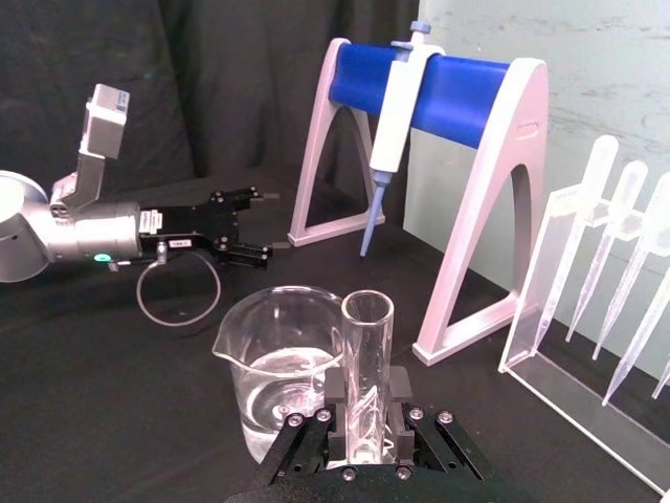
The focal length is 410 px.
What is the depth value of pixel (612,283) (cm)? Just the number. 70
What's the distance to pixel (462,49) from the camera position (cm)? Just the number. 80
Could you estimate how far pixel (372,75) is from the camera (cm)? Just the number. 46
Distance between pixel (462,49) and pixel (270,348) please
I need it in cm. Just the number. 73
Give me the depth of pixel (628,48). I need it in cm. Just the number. 58
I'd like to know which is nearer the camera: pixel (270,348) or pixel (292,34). pixel (270,348)
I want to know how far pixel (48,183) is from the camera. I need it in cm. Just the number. 72
